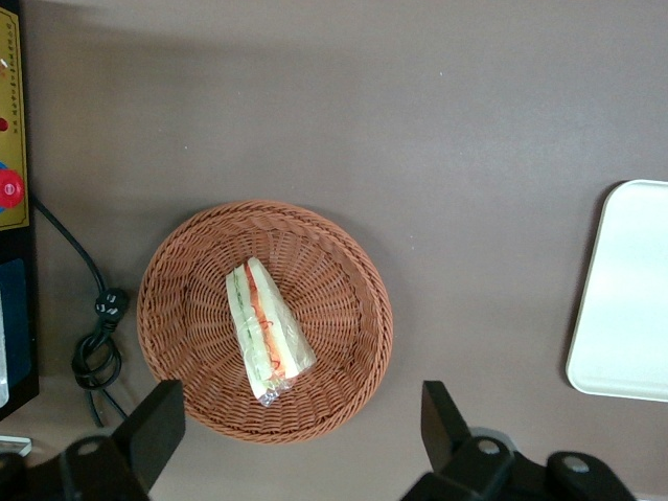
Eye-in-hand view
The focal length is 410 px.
> How far does the camera sit from point (135, 465) (m)?
About 0.112 m.
> What's the spatial distance between point (296, 23) and point (424, 49) (m)?
About 0.144 m.
> Looking at this photo, what's the depth of point (424, 49) (m)?
About 0.444 m.
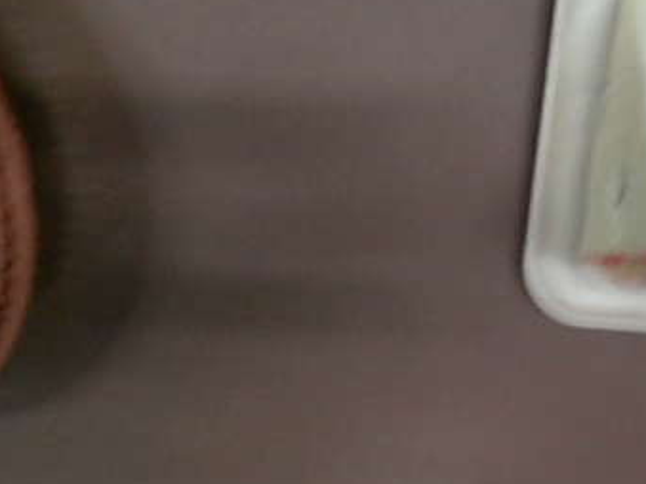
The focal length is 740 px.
> How far does the camera sit from point (260, 391) (m)?
About 0.416 m.
> What's the spatial distance between point (469, 223) and point (587, 395) (m)?
About 0.116 m.
> Looking at this photo, what's the depth of point (469, 223) (m)?
About 0.365 m.
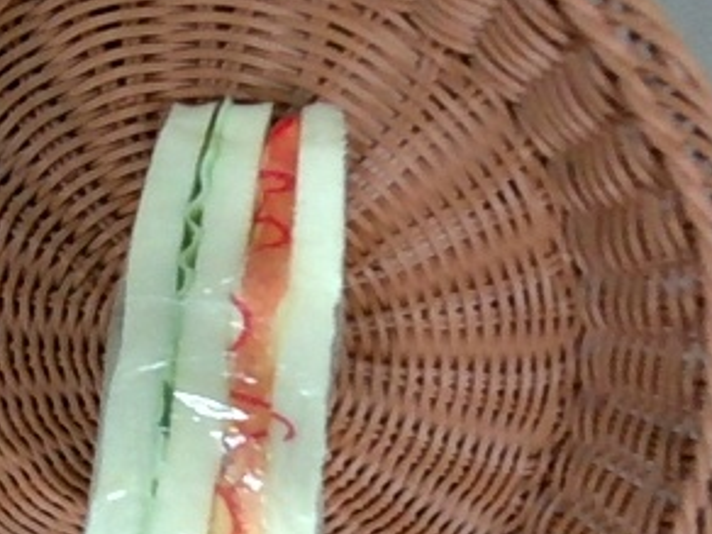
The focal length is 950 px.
> How far does the camera sit from point (249, 10) (m)?
About 0.260 m.
> What's the spatial distance between point (415, 169) and point (1, 403) (m)?
About 0.145 m.
> Looking at this photo, what's the depth of point (493, 18) (m)?
About 0.241 m.
